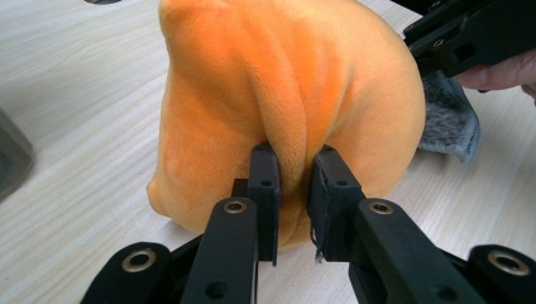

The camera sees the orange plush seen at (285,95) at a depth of 8 cm.
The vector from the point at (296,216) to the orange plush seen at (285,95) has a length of 5 cm.
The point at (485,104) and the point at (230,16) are 26 cm apart.
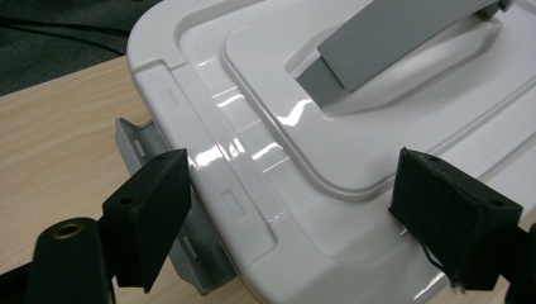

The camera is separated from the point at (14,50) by 115 cm.
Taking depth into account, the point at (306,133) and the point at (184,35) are 10 cm apart.
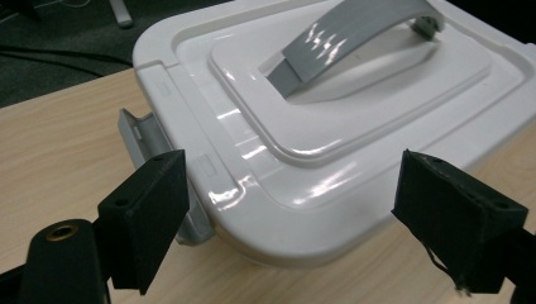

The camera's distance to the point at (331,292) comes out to 21 cm.
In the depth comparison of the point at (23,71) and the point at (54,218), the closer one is the point at (54,218).
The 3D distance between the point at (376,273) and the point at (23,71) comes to 157 cm.
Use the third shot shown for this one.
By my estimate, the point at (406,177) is 9 cm from the camera.
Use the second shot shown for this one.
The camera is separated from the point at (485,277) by 7 cm.
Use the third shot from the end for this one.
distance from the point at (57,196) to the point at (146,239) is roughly 6 cm
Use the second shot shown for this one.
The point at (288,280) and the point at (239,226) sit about 2 cm from each other.
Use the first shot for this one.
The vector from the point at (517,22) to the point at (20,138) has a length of 27 cm.
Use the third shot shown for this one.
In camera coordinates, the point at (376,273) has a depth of 22 cm.
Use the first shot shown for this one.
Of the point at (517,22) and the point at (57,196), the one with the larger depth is the point at (57,196).
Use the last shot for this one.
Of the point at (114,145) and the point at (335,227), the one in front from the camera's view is the point at (335,227).
